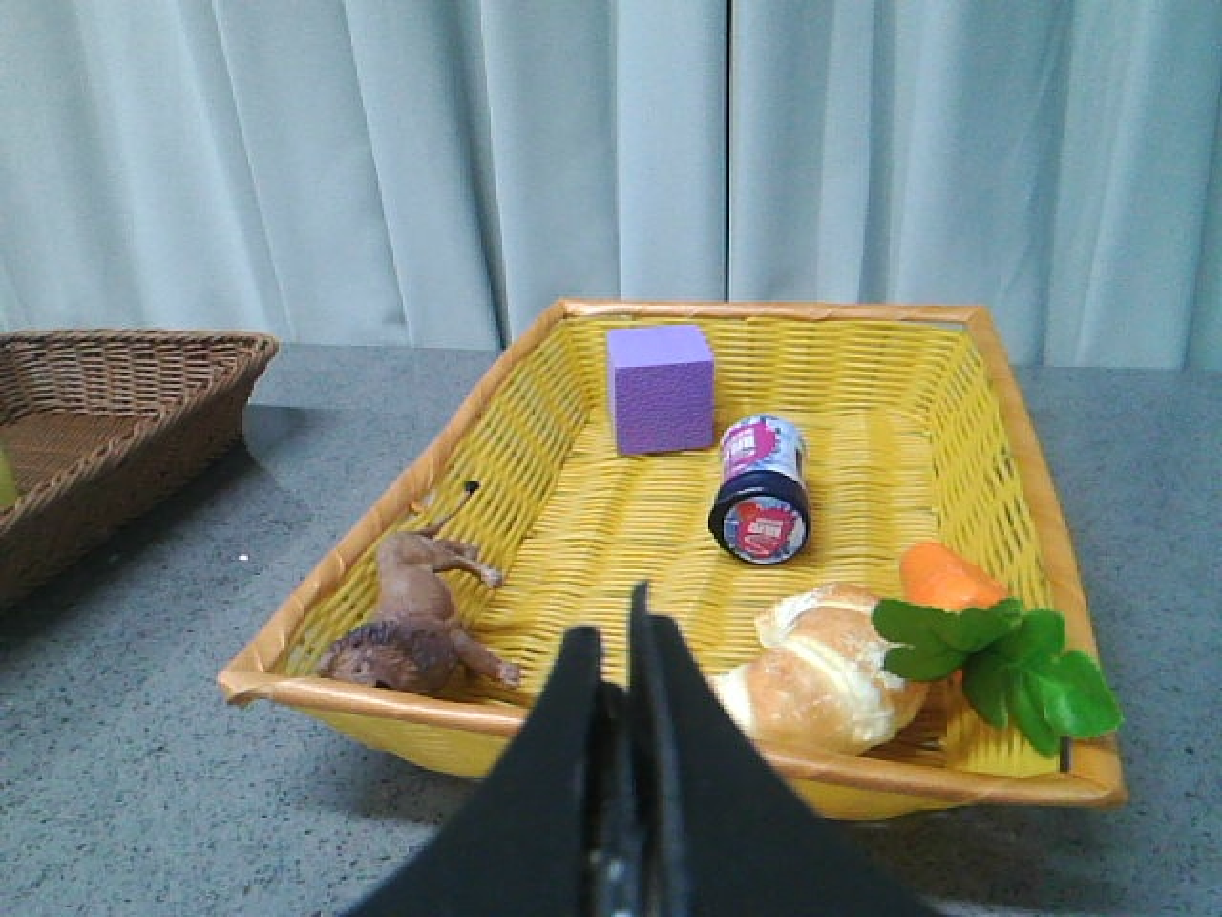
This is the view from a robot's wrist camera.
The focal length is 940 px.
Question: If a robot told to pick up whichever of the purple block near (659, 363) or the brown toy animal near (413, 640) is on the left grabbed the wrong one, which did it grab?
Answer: the purple block

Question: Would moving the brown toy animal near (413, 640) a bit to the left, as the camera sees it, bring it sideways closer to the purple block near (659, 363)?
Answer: no

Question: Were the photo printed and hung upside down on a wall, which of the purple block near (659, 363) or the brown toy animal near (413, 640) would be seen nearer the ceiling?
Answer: the brown toy animal

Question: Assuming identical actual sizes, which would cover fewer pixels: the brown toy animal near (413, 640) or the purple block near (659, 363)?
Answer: the purple block

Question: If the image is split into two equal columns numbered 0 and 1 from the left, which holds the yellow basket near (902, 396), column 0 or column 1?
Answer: column 1

